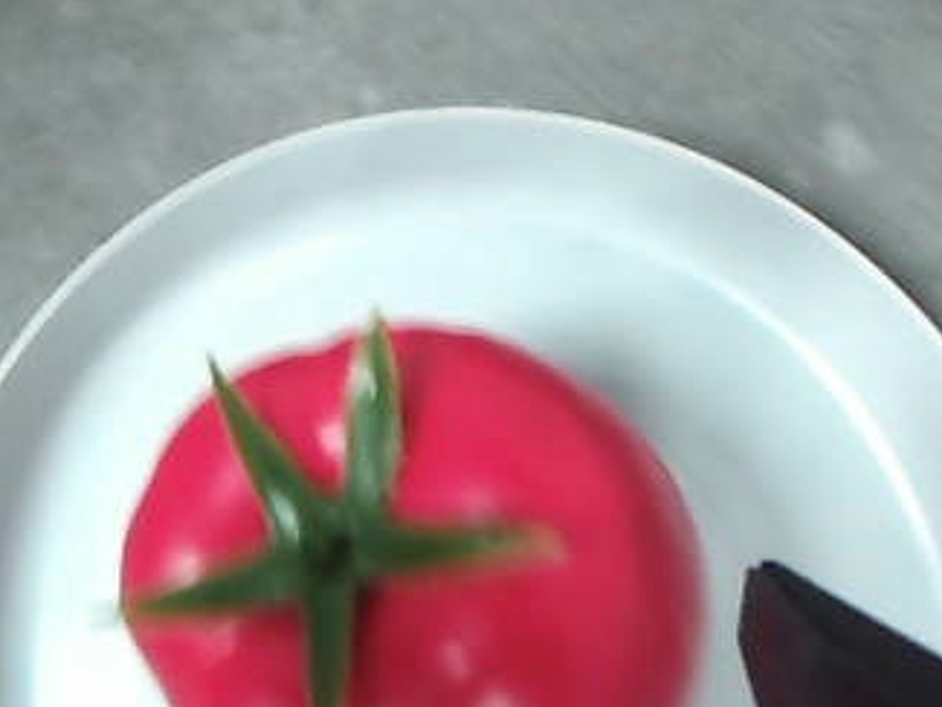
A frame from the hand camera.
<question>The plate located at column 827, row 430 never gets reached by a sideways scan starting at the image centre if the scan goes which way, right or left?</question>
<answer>Left.</answer>
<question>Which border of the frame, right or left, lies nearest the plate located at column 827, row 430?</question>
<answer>Right.</answer>
